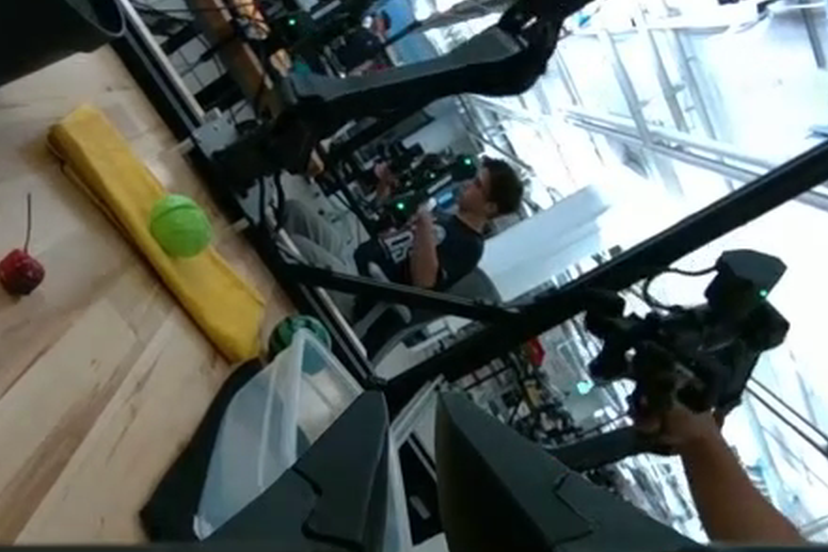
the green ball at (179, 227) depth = 0.493 meters.
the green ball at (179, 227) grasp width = 0.045 meters.
